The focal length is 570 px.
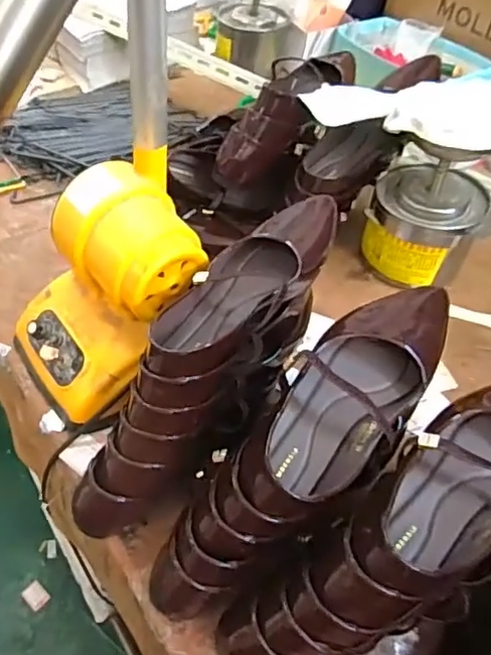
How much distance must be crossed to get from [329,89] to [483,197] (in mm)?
234

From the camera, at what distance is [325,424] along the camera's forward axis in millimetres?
490

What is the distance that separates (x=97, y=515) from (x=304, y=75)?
0.677 meters

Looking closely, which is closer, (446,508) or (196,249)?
(446,508)

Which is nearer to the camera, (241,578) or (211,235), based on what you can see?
(241,578)

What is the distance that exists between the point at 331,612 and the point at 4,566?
3.167ft

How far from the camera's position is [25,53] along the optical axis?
41.2cm

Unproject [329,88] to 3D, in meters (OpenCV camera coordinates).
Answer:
(0.103, -0.309, 0.761)

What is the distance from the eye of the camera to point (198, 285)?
53.6cm

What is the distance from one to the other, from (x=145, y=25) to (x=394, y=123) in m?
0.323

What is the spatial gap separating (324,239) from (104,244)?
21.5 cm

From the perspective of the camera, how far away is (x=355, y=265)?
832mm

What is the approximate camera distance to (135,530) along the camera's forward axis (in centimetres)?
54.2

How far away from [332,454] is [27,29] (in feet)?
1.322

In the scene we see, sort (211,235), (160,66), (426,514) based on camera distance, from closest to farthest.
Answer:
(426,514)
(160,66)
(211,235)

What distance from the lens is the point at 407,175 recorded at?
0.791 meters

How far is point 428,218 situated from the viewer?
766 mm

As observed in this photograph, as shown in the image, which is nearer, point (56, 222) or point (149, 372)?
point (149, 372)

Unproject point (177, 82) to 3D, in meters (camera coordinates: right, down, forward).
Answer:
(-0.146, -0.509, 1.174)

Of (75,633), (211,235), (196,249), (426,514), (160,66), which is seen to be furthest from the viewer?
(75,633)

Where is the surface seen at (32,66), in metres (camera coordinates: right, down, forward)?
(-0.165, -0.203, 0.421)

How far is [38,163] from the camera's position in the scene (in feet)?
2.948

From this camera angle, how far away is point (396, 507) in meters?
0.452
